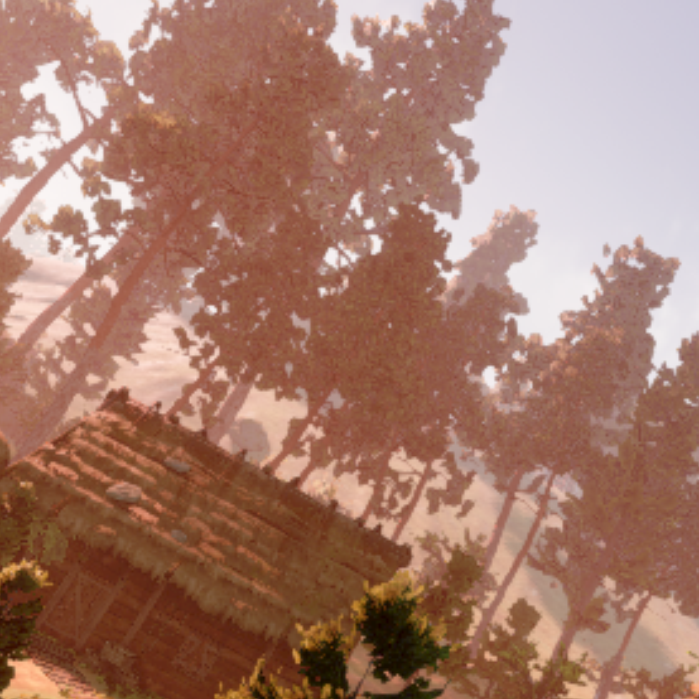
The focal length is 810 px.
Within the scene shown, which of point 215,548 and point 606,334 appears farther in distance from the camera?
point 606,334

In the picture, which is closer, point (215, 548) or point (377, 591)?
point (377, 591)

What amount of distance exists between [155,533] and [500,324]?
44.6 metres

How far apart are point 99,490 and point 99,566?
8.62ft

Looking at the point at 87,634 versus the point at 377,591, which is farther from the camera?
the point at 87,634

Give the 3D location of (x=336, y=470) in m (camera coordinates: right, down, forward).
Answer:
(-0.49, 9.35, 62.03)

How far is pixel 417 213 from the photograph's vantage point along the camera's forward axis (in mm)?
60077

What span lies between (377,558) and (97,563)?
30.5 feet

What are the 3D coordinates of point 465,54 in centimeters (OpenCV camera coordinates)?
(1206, -2880, 8083)

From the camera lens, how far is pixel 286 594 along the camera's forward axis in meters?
27.2

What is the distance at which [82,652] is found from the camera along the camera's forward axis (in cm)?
2624

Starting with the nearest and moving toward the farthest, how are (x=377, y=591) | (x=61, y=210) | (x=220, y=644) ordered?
(x=377, y=591) → (x=220, y=644) → (x=61, y=210)

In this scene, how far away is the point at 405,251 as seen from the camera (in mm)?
58055

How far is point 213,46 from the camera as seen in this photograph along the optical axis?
74687mm

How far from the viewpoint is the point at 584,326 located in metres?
76.7

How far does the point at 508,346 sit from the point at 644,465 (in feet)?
59.4

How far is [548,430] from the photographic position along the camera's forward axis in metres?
64.9

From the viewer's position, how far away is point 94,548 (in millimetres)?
27212

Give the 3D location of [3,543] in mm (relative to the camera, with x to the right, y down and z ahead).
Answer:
(-10438, 6201, 27349)

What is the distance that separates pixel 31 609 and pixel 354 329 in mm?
40626

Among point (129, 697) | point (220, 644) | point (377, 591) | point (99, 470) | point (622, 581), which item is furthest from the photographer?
point (622, 581)

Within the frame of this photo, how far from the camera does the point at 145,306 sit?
7688 cm

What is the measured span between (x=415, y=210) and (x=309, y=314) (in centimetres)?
1062
